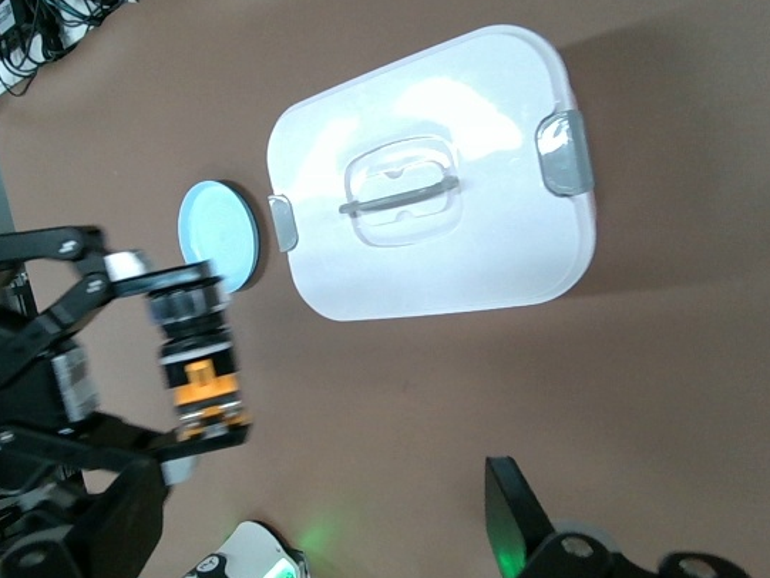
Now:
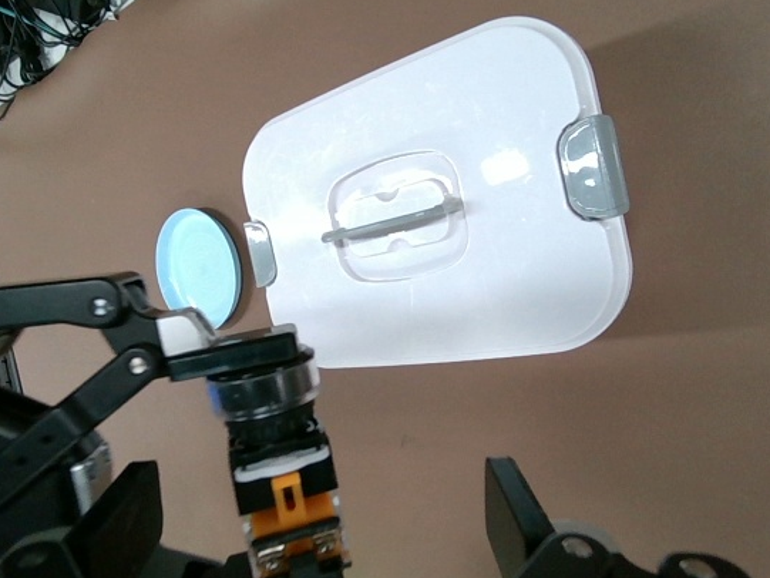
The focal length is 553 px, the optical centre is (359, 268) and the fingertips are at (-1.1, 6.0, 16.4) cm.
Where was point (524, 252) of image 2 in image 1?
[508, 222]
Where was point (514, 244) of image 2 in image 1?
[500, 215]
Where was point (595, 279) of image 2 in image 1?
[564, 245]
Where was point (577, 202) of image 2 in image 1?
[551, 182]
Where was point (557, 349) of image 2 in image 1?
[532, 302]
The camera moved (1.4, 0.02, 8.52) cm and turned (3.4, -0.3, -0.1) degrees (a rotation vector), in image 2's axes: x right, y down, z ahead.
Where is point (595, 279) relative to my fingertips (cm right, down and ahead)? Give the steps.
Match in image 1: (564, 245)
Lens distortion: small
With the camera's turn undone = (564, 245) rotated by (-3.4, 0.3, 0.1) degrees = (567, 278)
Disparity in x = 567 - 595 = -28 px
Pixels from centre = 567 - 359 = 208 px
Depth = (focal length * move right - pixels from centre * move ahead) / disparity = (553 * 1.4 - 208 * 8.52) / (-28) = (774.2 - 1772.16) / (-28) = -997.96 / (-28) = 35.6 cm
Right of the camera = (x - centre x) * depth / focal length = (595 - 359) * 35.6 / 553 = 15.2 cm
Down from the camera = (y - centre y) * depth / focal length = (279 - 268) * 35.6 / 553 = 0.7 cm
From the fingertips = (right, down, depth) - fingertips = (15.2, 0.7, 35.6) - (-1.1, 6.0, 16.4) = (16.3, -5.3, 19.2) cm
Would closing now pinch that exact spot? no
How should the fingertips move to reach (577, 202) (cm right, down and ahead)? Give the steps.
Match in image 1: (551, 182)
Lens distortion: small
With the camera's turn undone = (551, 182) rotated by (-3.4, 0.3, 0.1) degrees = (553, 216)
Disparity in x = 553 - 577 = -24 px
Pixels from centre = 553 - 359 = 194 px
Depth = (focal length * move right - pixels from centre * move ahead) / disparity = (553 * 1.4 - 194 * 8.52) / (-24) = (774.2 - 1652.88) / (-24) = -878.68 / (-24) = 36.6 cm
Right of the camera = (x - centre x) * depth / focal length = (577 - 359) * 36.6 / 553 = 14.4 cm
Down from the camera = (y - centre y) * depth / focal length = (202 - 268) * 36.6 / 553 = -4.4 cm
From the fingertips = (right, down, depth) - fingertips = (14.4, -4.4, 36.6) - (-1.1, 6.0, 16.4) = (15.5, -10.4, 20.2) cm
Would closing now pinch that exact spot? no
